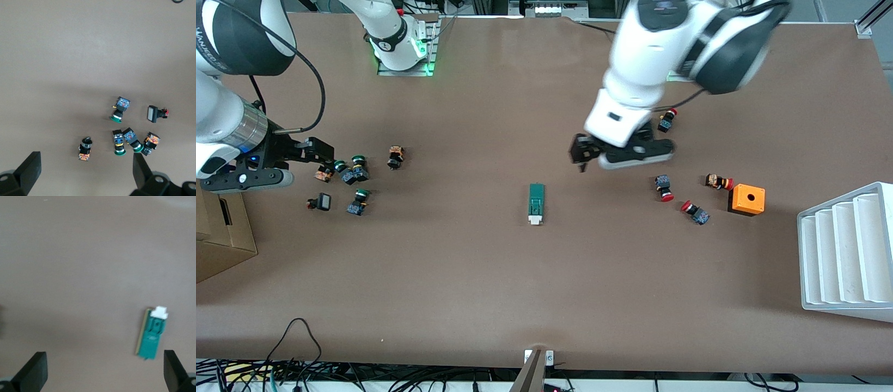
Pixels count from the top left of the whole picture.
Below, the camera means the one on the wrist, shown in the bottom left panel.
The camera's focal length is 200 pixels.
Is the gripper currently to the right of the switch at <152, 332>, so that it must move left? Nope.
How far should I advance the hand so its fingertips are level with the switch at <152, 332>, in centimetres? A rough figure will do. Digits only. 31
